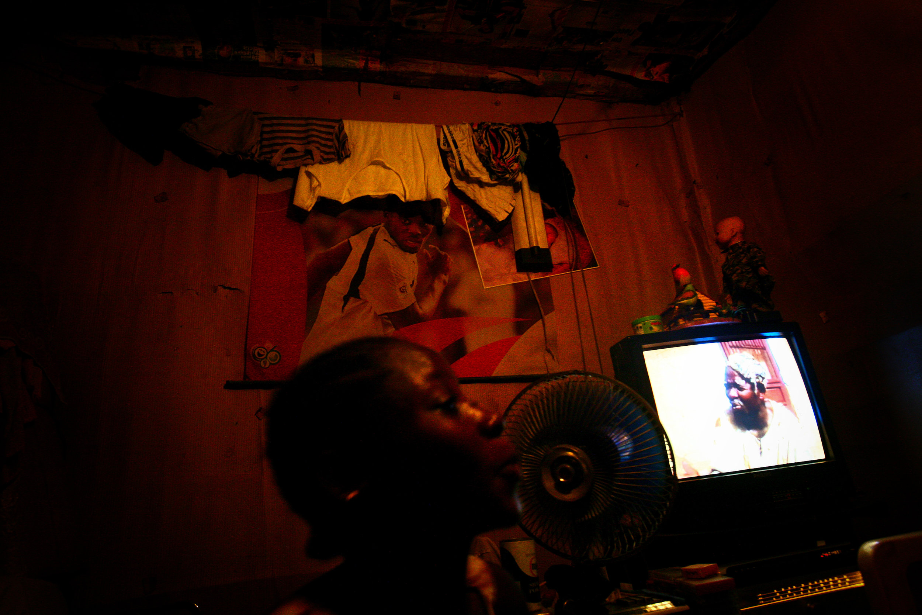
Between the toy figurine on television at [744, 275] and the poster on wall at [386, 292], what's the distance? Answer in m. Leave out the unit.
0.93
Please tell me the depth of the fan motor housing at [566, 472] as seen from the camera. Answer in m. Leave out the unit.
0.90
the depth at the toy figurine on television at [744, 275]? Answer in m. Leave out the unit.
1.41
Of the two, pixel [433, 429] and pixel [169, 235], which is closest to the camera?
pixel [433, 429]
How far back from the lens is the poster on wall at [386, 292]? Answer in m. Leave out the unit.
1.54
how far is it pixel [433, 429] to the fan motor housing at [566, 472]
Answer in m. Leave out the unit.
0.34
